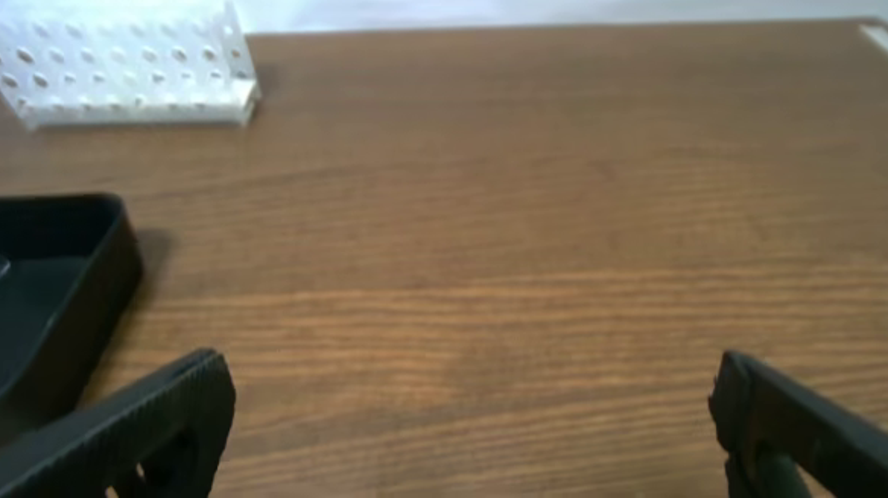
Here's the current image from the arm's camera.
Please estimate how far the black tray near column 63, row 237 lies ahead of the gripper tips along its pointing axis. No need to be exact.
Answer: ~15 centimetres.
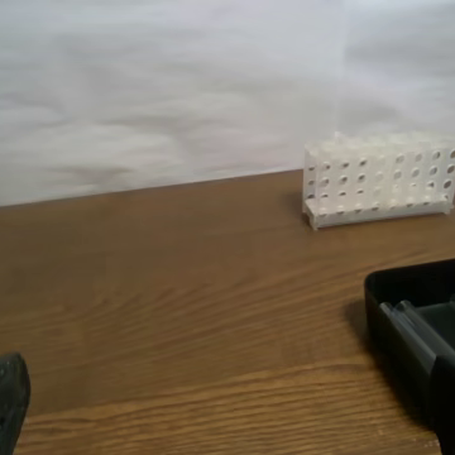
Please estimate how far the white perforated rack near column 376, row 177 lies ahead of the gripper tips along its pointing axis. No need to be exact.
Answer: ~39 centimetres.
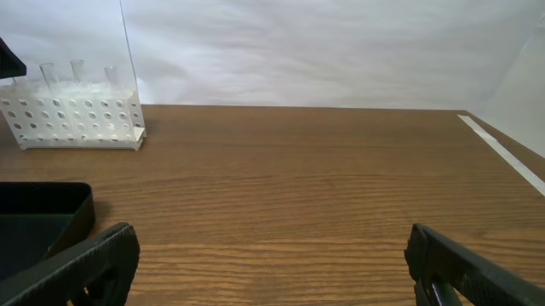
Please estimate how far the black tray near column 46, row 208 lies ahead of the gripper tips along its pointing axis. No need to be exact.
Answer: ~14 centimetres.
